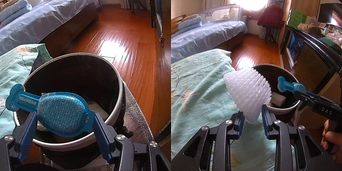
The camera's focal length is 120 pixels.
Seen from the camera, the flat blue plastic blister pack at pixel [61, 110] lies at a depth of 10.9 cm.
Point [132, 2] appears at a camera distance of 158.3 cm.
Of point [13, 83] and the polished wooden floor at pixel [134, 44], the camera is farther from the polished wooden floor at pixel [134, 44].
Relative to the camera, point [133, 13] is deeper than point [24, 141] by 148.0 cm.
